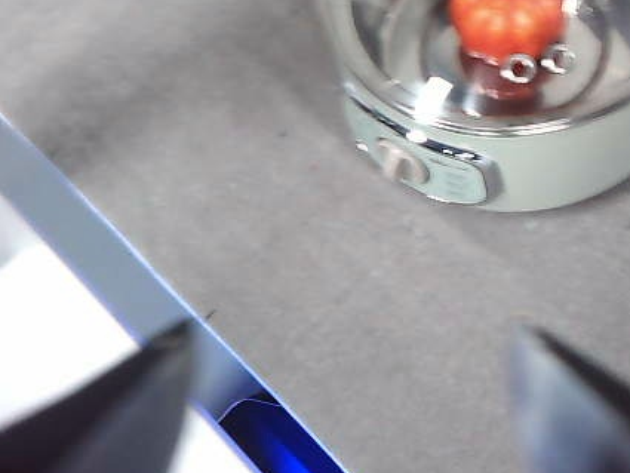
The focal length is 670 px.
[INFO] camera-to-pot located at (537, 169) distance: 39 centimeters.
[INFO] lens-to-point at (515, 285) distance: 46 centimeters.
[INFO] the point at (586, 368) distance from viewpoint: 11 centimeters.
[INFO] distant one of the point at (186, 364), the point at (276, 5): The point at (276, 5).
